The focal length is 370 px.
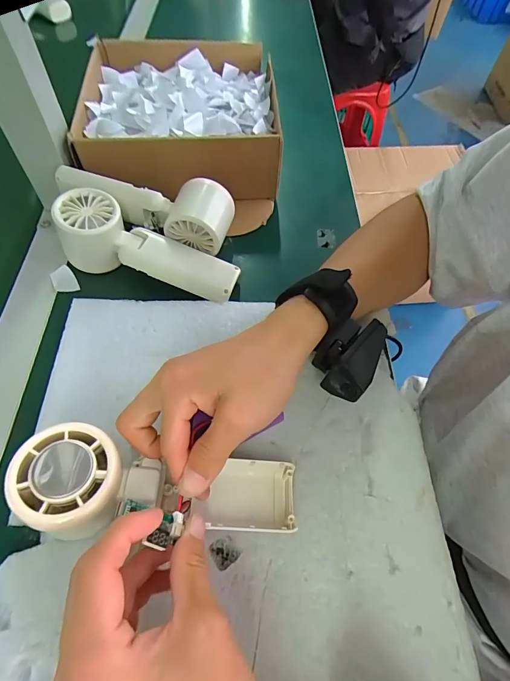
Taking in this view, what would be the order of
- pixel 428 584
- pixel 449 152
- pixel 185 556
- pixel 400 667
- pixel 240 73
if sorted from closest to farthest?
pixel 185 556 < pixel 400 667 < pixel 428 584 < pixel 240 73 < pixel 449 152

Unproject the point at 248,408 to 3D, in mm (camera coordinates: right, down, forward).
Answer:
(-4, 38, 204)

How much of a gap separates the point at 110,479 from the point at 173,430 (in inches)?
1.70

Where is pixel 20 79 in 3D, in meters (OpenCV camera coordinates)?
(-0.183, -0.203, 0.286)

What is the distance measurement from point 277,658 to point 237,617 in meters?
0.03

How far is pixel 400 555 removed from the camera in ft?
0.77

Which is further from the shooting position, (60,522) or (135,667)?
(60,522)

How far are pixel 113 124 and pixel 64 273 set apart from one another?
15.8cm

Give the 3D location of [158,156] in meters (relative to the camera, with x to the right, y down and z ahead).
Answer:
(-0.093, -0.178, 0.355)

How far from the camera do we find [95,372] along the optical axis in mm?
288

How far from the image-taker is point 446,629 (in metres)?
0.22

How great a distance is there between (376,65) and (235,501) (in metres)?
1.35

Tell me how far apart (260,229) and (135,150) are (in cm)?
14.1

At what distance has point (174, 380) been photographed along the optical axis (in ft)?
0.68

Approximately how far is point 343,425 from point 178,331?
15.3cm

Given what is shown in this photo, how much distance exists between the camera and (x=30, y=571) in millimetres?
220

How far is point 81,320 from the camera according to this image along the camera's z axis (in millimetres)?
309

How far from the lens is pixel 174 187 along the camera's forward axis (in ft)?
1.28

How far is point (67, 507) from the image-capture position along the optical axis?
0.633 ft

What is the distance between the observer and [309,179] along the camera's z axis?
0.43 meters

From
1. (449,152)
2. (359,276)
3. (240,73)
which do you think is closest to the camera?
(359,276)

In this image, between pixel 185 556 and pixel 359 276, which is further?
pixel 359 276

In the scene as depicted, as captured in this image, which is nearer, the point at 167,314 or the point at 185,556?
the point at 185,556
